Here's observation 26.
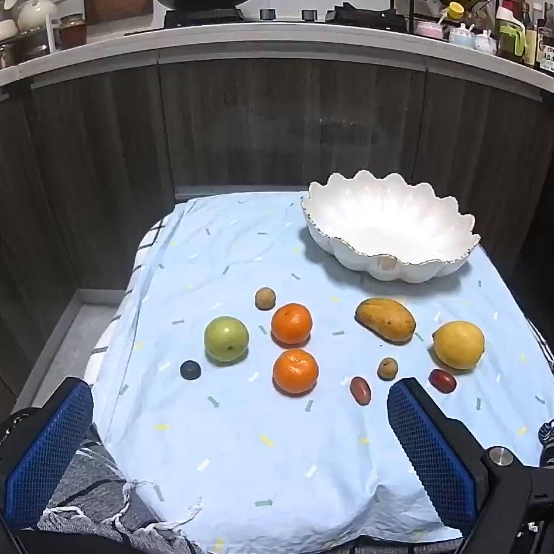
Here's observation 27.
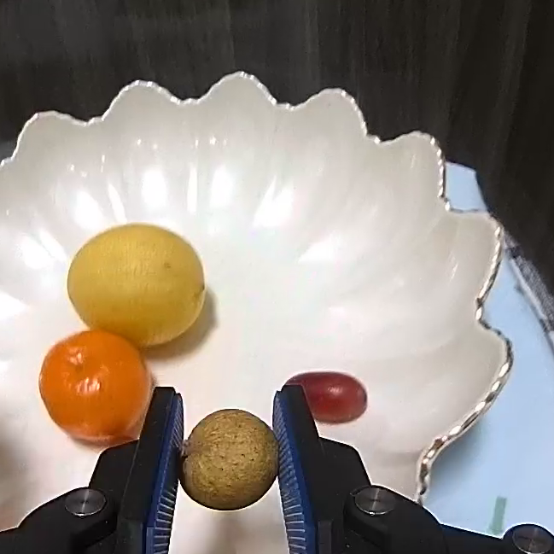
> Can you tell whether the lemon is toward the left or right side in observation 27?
left
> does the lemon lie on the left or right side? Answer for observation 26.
right
